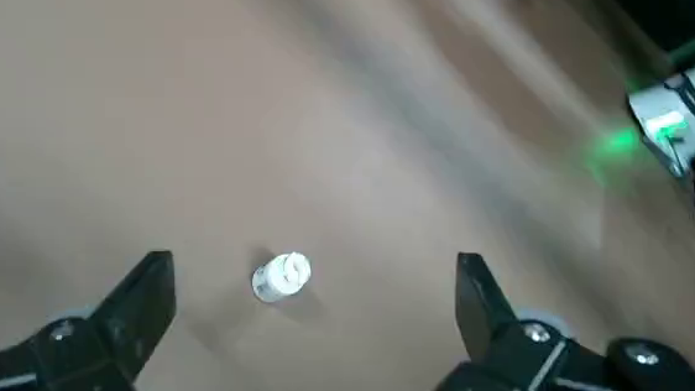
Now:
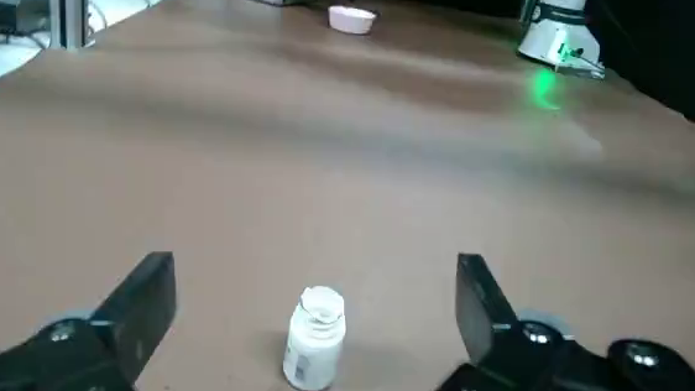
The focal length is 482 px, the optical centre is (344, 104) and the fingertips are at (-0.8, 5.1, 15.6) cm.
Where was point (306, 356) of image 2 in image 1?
[269, 285]
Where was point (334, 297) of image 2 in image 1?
[306, 266]
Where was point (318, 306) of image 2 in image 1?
[290, 270]
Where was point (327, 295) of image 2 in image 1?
[300, 262]
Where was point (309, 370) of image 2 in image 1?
[267, 291]
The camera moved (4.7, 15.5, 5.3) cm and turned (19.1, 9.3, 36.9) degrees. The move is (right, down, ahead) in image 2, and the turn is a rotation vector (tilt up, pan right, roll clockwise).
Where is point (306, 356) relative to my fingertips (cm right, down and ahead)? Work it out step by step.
Match in image 1: (269, 285)
Lens distortion: small
Corrected for the turn = (269, 285) rotated by (-19.1, -9.3, -36.9) degrees = (381, 539)
Disparity in y = 539 - 356 = 183 px
Pixels from centre = 539 - 104 = 435 px
Depth = (focal length × move down - pixels from centre × move ahead) / disparity = (482 × 15.5 - 435 × 5.3) / 183 = (7471 - 2305.5) / 183 = 5165.5 / 183 = 28.2 cm
Right of the camera ≈ -2.3 cm
Down from the camera ≈ 14.9 cm
Offset = (right, down, depth) - fingertips = (-2.3, 14.9, 28.2) - (-0.8, 5.1, 15.6) = (-1.5, 9.8, 12.6) cm
Between the fingers? no
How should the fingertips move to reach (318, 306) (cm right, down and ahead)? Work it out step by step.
Match in image 1: (290, 270)
Lens distortion: small
Corrected for the turn = (290, 270) rotated by (-19.1, -9.3, -36.9) degrees = (389, 501)
Disparity in y = 501 - 306 = 195 px
Pixels from centre = 501 - 104 = 397 px
Depth = (focal length × move down - pixels from centre × move ahead) / disparity = (482 × 15.5 - 397 × 5.3) / 195 = (7471 - 2104.1) / 195 = 5366.9 / 195 = 27.5 cm
Right of the camera = (x - centre x) × depth / focal length = (318 - 344) × 27.5 / 482 = -1.5 cm
Down from the camera = (y - centre y) × depth / focal length = (306 - 104) × 27.5 / 482 = 11.5 cm
Offset = (right, down, depth) - fingertips = (-1.5, 11.5, 27.5) - (-0.8, 5.1, 15.6) = (-0.7, 6.4, 11.9) cm
Between the fingers? no
